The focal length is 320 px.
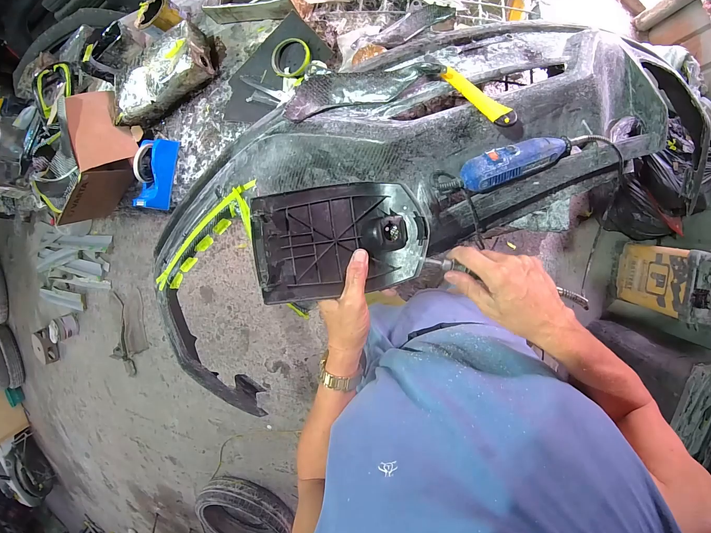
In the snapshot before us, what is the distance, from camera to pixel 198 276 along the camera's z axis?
1.531m

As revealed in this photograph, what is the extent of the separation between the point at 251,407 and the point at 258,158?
753 mm

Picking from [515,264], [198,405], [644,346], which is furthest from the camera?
[198,405]

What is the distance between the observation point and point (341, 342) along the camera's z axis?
1.142 ft

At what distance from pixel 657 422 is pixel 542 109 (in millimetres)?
481

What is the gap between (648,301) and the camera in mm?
1002

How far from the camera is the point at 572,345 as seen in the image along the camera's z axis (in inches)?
10.85

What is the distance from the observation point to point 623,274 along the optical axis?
1.198m

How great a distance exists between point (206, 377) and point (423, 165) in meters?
0.648

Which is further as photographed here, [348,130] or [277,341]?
[277,341]

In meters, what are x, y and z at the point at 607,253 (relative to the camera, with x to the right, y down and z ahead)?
(1.351, -0.066, 1.343)

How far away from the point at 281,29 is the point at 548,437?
0.795 m

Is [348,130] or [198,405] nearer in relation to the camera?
[348,130]

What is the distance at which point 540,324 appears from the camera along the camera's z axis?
0.281 meters

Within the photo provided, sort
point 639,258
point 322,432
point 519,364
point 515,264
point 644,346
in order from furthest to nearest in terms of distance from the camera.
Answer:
point 639,258 > point 644,346 > point 322,432 > point 519,364 > point 515,264

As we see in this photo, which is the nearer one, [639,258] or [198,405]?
[639,258]

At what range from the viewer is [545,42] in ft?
1.351

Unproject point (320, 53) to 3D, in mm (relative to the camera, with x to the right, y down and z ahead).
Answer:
(-89, -434, 554)

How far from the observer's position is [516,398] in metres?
0.268

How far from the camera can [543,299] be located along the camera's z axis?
285 mm

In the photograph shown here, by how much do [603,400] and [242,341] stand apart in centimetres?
155.8

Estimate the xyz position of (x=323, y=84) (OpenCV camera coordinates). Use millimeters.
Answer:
(-59, -283, 445)

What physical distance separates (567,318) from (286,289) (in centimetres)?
29.2
